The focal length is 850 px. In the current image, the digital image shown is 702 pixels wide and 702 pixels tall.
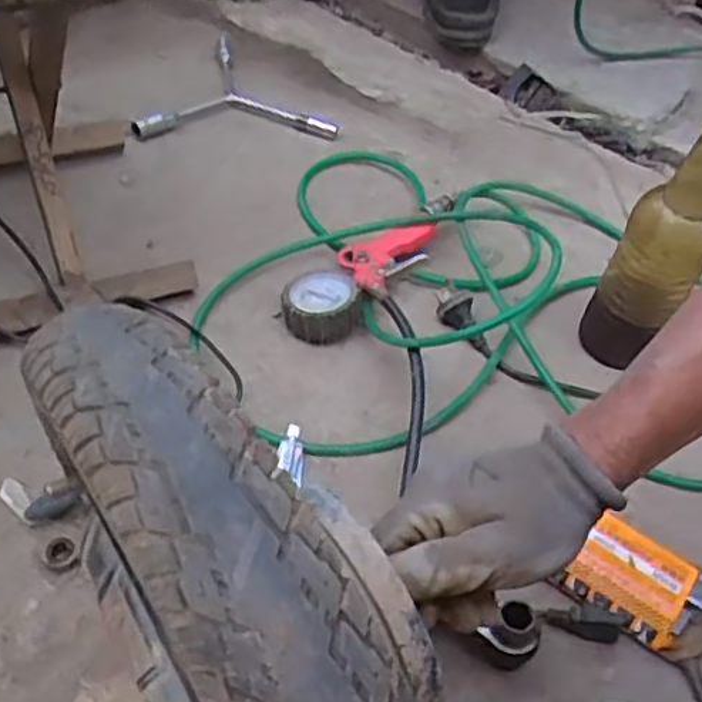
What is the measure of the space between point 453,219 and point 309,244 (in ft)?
0.48

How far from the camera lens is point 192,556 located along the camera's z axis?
0.772ft

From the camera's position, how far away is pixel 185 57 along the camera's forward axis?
3.715 feet

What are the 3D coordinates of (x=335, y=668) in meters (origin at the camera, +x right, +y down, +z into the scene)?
(-0.004, 0.086, 0.227)

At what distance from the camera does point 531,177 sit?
3.411ft

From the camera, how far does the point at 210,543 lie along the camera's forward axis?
0.24m

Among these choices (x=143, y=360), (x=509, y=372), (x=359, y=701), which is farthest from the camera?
(x=509, y=372)

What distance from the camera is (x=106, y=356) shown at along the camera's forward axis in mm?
289

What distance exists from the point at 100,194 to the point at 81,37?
0.966ft

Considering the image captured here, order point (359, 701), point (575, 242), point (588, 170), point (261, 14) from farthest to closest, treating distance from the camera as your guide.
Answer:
1. point (261, 14)
2. point (588, 170)
3. point (575, 242)
4. point (359, 701)

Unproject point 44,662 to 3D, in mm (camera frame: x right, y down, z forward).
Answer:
(-203, 207, 556)

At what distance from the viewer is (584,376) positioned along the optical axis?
792mm

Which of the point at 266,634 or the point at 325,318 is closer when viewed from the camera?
the point at 266,634

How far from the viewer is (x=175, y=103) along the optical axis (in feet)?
3.64

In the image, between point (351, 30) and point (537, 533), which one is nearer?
point (537, 533)

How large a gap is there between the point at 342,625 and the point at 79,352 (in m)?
0.14

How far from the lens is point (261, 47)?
3.769 feet

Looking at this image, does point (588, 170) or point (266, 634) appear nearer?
point (266, 634)

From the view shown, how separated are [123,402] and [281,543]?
2.82 inches

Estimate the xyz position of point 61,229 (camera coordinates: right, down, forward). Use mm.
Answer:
(-253, -106, 744)

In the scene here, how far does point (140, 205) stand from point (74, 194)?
0.07 metres

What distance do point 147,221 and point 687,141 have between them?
0.71 m

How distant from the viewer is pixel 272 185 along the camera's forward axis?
0.95 meters
